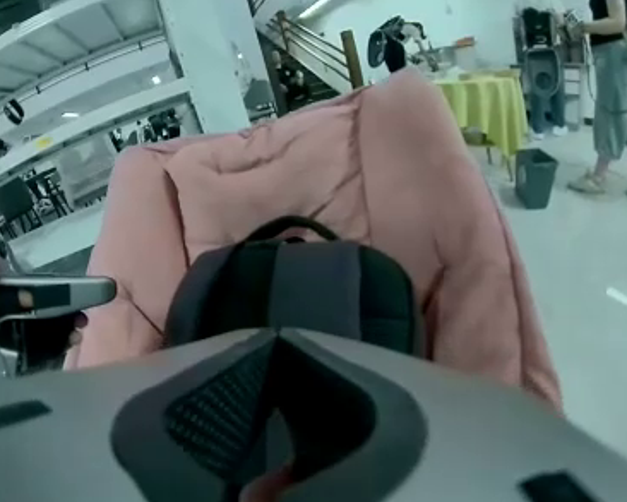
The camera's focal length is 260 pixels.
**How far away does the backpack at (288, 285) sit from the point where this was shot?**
approx. 8.9 inches

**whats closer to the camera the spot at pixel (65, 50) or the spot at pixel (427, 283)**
the spot at pixel (427, 283)

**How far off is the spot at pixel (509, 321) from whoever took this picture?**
approx. 9.2 inches

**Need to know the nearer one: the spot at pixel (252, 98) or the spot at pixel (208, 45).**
the spot at pixel (208, 45)

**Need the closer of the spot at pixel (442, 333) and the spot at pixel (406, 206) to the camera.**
the spot at pixel (442, 333)

